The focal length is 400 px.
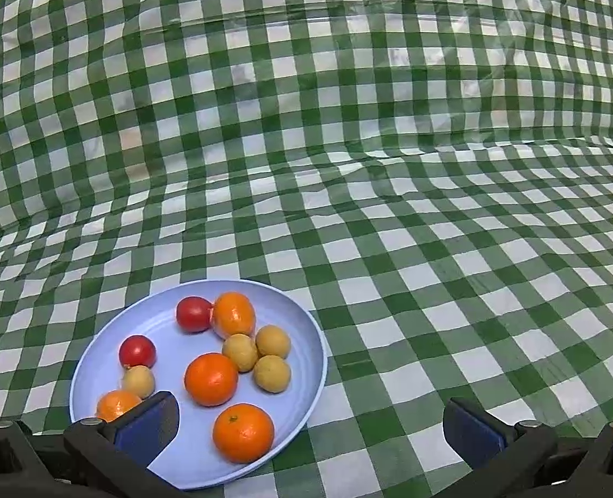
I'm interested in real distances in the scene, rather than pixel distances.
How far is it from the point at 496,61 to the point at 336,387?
633 millimetres

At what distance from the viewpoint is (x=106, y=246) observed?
481mm

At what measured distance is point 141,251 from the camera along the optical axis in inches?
17.70

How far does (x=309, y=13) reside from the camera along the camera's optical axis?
55.7 centimetres

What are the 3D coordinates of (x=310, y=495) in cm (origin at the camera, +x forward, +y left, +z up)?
(21.3, -0.2, -14.8)

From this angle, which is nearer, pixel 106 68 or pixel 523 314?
pixel 523 314

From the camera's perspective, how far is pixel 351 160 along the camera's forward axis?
0.606 meters

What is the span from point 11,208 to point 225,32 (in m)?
0.445

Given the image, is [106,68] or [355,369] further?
[106,68]

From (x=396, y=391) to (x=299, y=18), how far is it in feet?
1.793

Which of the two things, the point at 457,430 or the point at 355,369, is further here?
the point at 355,369

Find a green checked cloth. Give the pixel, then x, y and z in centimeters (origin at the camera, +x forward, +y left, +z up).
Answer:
[478,275], at (37.4, -16.9, -2.2)

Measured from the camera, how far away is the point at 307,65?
1.911 ft

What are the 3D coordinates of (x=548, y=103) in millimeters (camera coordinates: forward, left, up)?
(649, -459, 295)

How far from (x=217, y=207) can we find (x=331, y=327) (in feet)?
0.864

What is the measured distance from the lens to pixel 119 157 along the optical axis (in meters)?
0.576

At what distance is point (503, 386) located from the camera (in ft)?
0.869

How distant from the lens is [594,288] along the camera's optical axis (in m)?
0.336
